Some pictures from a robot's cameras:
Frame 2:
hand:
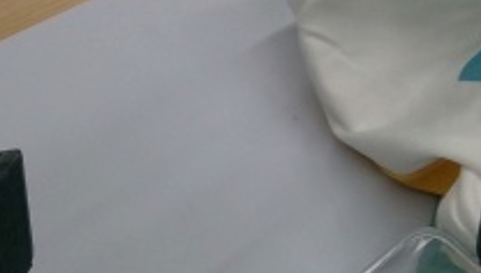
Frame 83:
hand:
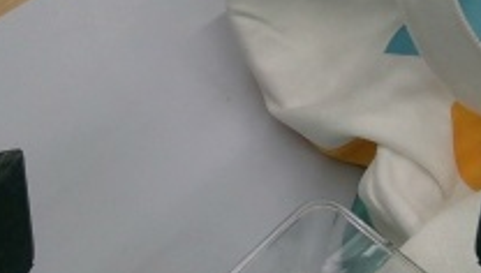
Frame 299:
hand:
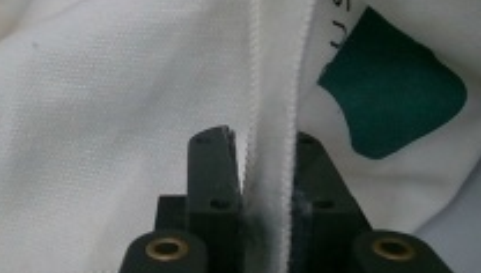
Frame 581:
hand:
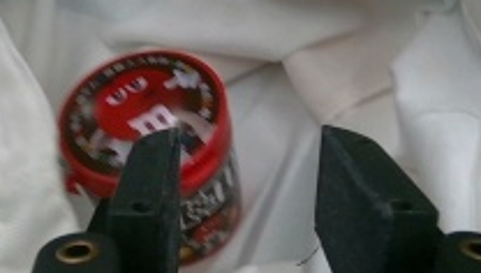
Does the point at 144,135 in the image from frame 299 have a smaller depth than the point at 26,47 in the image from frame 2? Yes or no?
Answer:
Yes
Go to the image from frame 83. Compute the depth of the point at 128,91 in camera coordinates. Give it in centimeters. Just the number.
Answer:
30.7
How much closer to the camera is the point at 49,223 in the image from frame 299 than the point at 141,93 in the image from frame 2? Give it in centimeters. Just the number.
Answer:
15.0
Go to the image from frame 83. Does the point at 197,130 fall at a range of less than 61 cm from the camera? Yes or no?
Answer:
Yes
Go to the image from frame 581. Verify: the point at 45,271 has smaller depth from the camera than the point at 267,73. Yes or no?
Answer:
Yes
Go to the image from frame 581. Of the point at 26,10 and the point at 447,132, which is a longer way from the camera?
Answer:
point at 26,10
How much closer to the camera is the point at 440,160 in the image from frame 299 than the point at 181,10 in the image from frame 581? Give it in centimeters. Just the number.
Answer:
4.2
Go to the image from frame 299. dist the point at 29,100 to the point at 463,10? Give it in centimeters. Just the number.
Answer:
15.1
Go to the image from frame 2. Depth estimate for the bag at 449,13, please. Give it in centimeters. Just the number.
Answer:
26.3
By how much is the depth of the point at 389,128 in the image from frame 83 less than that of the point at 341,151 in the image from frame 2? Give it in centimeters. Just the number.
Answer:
4.9
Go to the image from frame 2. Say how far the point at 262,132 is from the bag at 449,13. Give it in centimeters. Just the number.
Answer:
11.4
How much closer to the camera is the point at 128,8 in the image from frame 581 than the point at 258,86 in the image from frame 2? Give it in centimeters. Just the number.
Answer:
5.2
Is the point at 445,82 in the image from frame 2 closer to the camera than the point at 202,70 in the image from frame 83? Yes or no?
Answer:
Yes
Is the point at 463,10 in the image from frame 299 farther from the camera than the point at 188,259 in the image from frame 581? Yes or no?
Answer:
No
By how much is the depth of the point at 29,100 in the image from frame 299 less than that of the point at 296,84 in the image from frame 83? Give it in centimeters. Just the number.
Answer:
11.8
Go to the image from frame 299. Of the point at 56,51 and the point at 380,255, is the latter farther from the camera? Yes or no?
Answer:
No
